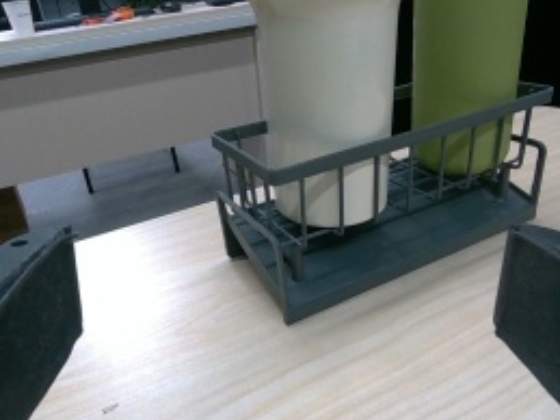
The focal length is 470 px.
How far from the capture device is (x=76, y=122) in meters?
1.40

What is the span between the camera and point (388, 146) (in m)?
0.28

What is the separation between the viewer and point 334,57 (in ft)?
0.82

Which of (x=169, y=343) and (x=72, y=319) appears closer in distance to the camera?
(x=72, y=319)

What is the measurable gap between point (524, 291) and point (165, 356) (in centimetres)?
23.1

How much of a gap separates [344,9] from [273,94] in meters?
0.06

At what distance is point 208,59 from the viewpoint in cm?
152.4

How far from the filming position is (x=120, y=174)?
2.28m

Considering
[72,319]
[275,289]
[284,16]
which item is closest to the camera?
[72,319]

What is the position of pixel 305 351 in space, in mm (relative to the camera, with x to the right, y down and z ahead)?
(14, 81, 271)

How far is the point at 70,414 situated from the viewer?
0.791 ft

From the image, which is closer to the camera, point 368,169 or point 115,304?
point 368,169

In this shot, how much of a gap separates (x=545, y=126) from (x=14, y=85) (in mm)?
1306

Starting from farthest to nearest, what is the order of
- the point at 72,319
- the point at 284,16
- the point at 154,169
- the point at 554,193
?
1. the point at 154,169
2. the point at 554,193
3. the point at 284,16
4. the point at 72,319

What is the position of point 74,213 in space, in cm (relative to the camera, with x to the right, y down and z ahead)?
(-87.7, 1.4, 194.0)

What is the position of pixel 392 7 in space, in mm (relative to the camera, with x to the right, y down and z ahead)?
(60, -108, 252)

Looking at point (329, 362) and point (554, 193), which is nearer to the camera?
point (329, 362)

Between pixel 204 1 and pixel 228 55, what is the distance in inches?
12.27

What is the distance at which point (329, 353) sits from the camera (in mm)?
268

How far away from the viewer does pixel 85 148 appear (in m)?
1.45

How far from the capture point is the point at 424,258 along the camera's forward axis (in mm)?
333

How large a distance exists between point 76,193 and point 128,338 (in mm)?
2007

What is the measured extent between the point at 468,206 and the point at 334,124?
6.19 inches
